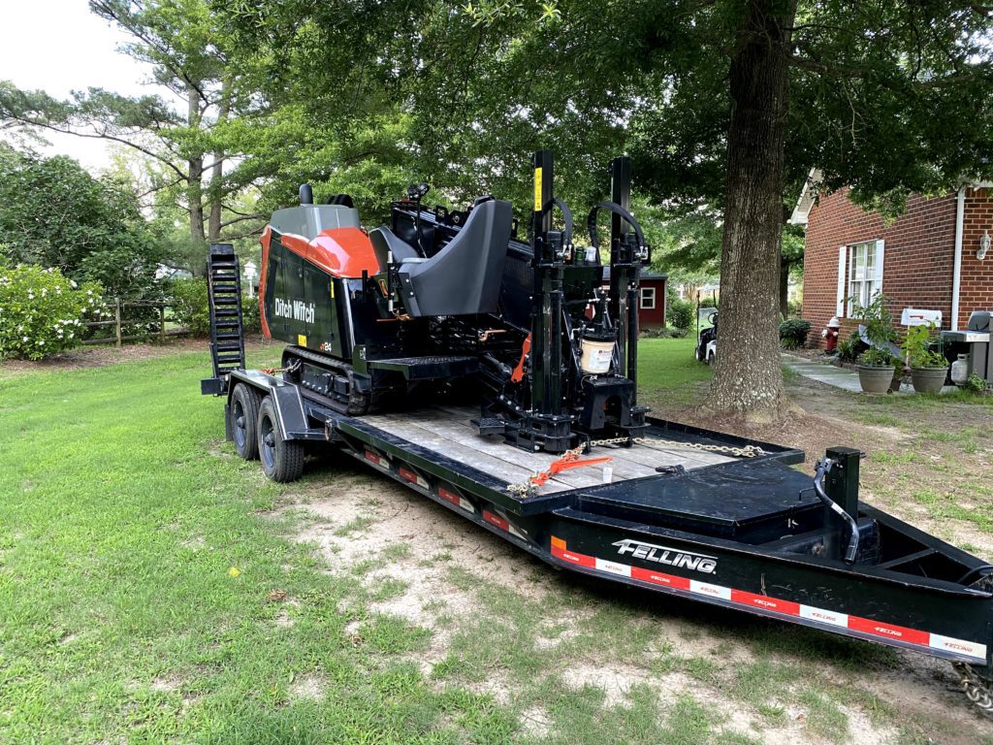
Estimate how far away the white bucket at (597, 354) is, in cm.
426.6
